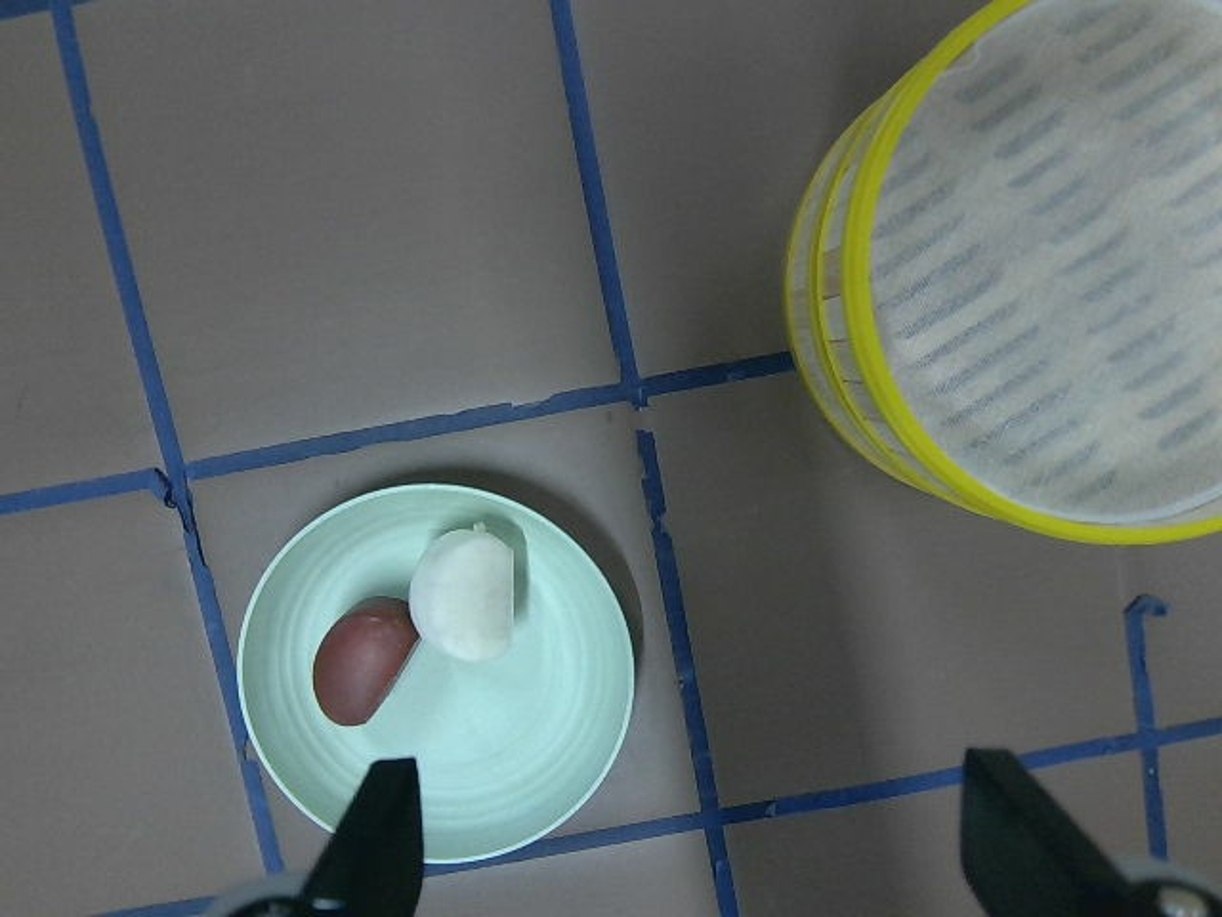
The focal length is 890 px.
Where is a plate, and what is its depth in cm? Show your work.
Pixel: (510, 736)
Edges: (247, 610), (626, 729)
Size in the image = √((626 - 247)² + (729 - 610)²) = 397 px
Real size ≈ 20.0 cm
Depth = focal length × real size / size in the image = 890 × 20.0 / 397 = 44.8 cm
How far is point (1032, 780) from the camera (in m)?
0.14
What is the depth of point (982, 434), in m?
0.37
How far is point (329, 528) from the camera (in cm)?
44.7
